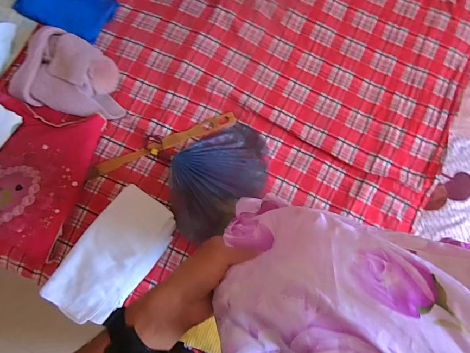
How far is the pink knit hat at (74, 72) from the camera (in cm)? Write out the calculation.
Endpoints: (23, 61), (126, 111)
True size: about 33.9 cm
Size in the image = sqrt((126 - 23)^2 + (111 - 61)^2) = 114 px
Focal length: about 320 px
Distance from the camera = focal length * true size / size in the image = 320 * 33.9 / 114 = 95.2 cm
